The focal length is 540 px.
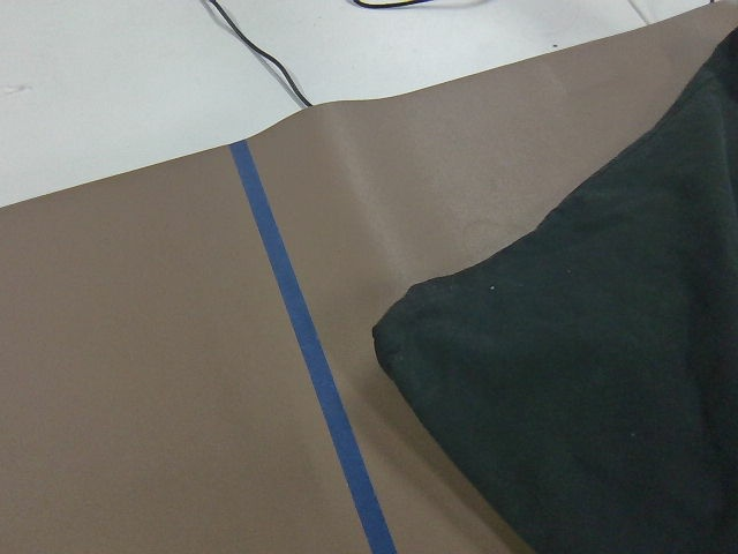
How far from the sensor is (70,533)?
0.230 m

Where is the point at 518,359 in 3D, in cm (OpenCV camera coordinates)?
(6.9, 3.7, 25.0)

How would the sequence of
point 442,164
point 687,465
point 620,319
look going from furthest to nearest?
1. point 442,164
2. point 620,319
3. point 687,465

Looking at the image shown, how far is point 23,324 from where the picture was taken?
0.870 ft

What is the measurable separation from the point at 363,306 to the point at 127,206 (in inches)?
5.57

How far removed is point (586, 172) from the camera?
0.317m

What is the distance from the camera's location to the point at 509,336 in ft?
0.831

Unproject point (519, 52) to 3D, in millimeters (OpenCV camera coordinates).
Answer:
(139, -211, 496)

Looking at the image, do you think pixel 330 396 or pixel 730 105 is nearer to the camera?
pixel 330 396

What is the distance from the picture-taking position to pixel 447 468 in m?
0.248

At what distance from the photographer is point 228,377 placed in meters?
0.259

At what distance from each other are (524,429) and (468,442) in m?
0.027

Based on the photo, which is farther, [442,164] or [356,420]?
[442,164]

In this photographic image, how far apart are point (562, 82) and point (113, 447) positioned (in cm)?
32.8

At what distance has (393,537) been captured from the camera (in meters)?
0.234

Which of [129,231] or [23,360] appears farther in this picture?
[129,231]

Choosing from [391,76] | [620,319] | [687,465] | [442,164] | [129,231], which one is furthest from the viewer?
[391,76]

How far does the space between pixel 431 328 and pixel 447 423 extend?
0.139 feet

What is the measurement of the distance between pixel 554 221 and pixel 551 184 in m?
0.031

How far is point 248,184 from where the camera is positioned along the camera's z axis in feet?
0.988

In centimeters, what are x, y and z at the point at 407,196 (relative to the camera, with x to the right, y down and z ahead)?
(2.1, -4.7, 30.2)

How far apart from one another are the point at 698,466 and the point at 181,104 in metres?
0.440

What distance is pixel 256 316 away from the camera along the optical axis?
27.1 centimetres
